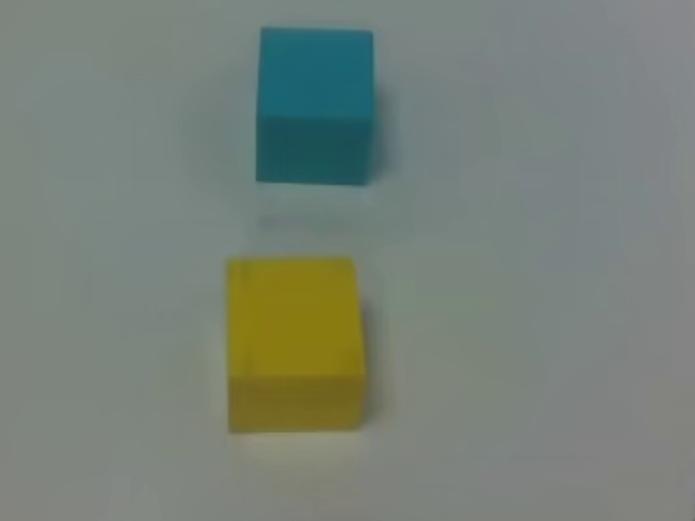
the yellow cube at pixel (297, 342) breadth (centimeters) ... 4.0
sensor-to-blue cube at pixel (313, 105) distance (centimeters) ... 40.8
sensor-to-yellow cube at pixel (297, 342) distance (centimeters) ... 35.8
